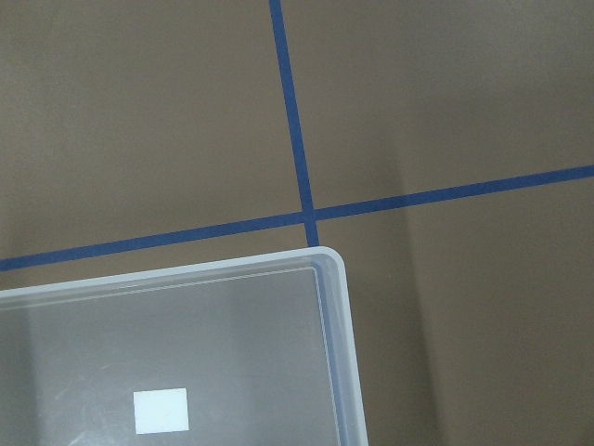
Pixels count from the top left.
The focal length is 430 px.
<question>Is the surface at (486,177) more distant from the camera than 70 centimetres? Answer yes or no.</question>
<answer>No</answer>
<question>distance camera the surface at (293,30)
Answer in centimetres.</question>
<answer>Roughly 38 centimetres from the viewpoint.</answer>
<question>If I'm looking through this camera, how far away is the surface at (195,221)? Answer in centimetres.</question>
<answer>It's about 37 centimetres away.</answer>
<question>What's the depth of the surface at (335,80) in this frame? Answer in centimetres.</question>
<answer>Its depth is about 38 centimetres.</answer>
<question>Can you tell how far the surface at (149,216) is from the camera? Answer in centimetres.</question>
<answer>38 centimetres from the camera.</answer>
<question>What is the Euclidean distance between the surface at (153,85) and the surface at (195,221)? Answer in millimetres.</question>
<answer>They're about 127 millimetres apart.</answer>
